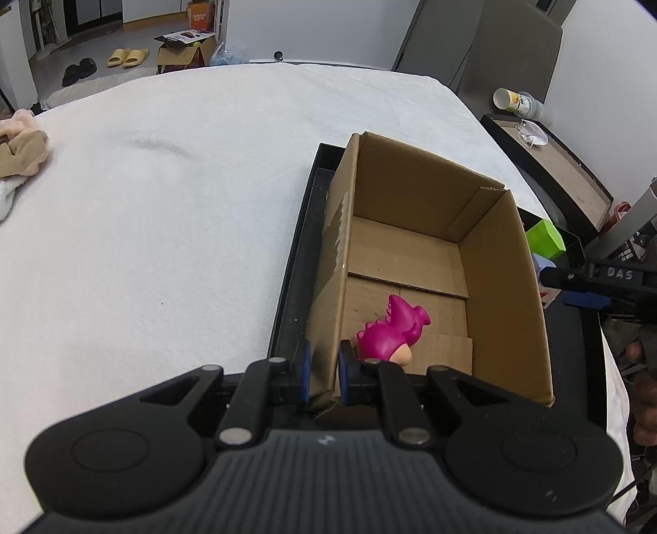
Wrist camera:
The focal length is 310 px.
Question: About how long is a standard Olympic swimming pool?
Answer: An Olympic swimming pool is 50 metres long.

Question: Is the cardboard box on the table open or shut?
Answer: The cardboard box on the table is open.

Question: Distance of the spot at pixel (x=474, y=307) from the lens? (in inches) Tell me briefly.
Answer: Looks like 10 inches.

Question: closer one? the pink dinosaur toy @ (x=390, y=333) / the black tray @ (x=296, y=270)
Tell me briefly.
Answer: The pink dinosaur toy, by the look of it.

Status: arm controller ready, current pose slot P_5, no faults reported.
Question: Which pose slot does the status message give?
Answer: The status message gives pose slot P_5.

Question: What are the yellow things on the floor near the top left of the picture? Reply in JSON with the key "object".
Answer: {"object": "pair of slippers"}

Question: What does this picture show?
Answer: A black gripper is in front of a cardboard box holding a small pink toy, on a table covered with a white cloth.

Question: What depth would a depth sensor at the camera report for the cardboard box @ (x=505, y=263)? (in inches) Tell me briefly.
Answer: Depth: 9 inches.

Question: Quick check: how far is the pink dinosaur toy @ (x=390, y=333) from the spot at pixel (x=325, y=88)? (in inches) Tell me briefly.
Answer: Roughly 16 inches.

